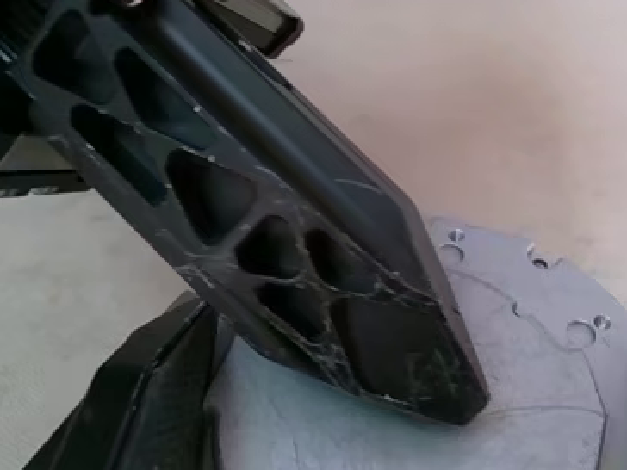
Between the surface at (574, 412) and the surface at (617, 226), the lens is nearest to the surface at (574, 412).
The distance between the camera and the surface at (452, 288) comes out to 103 mm.
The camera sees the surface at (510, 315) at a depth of 100 mm.
